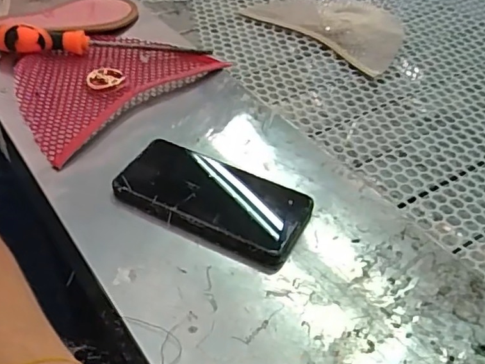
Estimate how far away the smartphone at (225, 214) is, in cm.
44.2
